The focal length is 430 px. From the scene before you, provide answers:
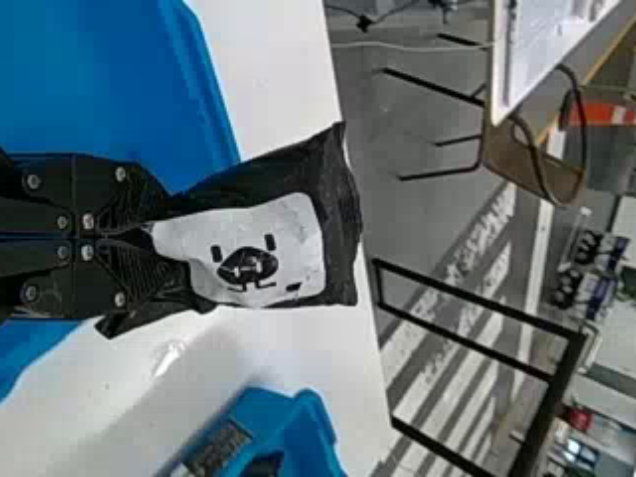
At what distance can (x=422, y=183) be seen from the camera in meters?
2.371

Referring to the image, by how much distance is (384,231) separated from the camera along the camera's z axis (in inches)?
86.50

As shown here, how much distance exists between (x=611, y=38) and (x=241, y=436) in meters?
6.653

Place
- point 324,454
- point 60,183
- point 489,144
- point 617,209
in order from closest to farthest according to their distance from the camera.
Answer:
point 60,183
point 324,454
point 489,144
point 617,209

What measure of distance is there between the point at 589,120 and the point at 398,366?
312.3 centimetres

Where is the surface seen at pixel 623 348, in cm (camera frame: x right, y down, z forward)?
(592.7, 215.0, 842.7)

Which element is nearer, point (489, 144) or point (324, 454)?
point (324, 454)

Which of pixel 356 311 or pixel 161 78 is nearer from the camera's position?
pixel 161 78

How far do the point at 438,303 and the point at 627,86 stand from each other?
588.2cm

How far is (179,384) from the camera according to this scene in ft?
1.234

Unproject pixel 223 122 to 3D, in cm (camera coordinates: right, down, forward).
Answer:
(-5.4, -6.6, 24.2)

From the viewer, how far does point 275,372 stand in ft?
1.581

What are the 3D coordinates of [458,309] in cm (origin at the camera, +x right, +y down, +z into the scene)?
(110.8, 56.1, 343.4)

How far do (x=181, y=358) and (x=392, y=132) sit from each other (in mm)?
1791

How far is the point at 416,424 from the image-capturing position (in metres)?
3.434

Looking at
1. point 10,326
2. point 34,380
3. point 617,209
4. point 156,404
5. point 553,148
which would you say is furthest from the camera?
point 617,209

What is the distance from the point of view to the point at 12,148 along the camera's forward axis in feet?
0.754

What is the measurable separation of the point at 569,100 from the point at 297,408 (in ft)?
15.629

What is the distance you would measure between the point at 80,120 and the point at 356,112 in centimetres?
158.8

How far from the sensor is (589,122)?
4116mm

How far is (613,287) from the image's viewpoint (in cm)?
747.1

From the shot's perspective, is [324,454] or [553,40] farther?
[553,40]

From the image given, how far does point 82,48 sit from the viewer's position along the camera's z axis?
242 mm
